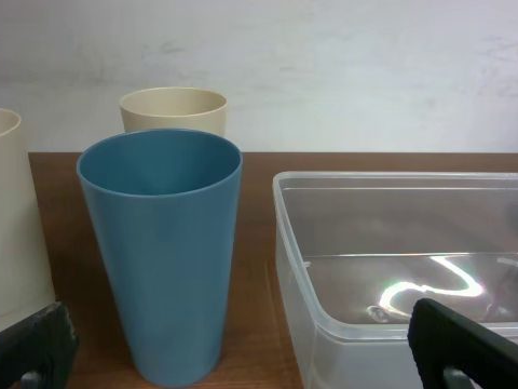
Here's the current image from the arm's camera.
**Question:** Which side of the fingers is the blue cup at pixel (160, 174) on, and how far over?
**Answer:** 6.0cm left

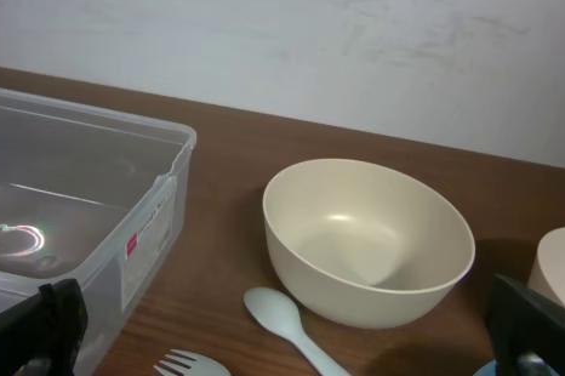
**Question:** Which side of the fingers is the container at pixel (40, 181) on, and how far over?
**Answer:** 23.0cm left

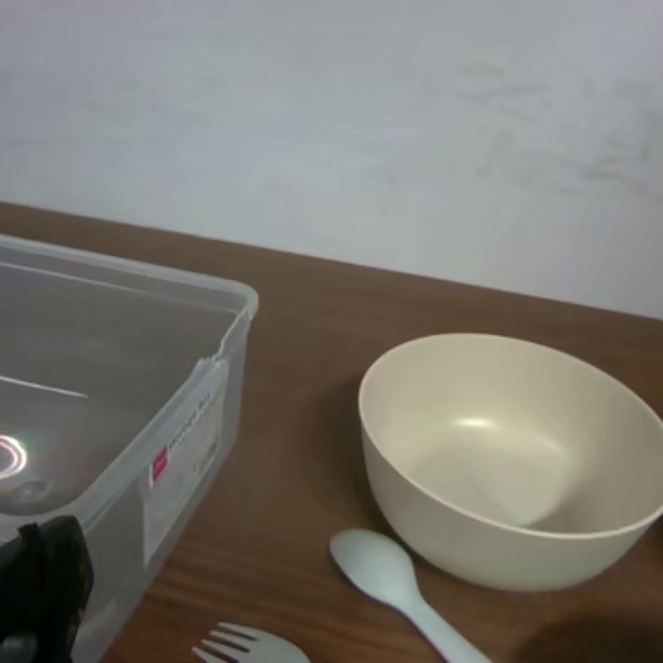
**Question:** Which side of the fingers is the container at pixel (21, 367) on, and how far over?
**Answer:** 23.0cm left

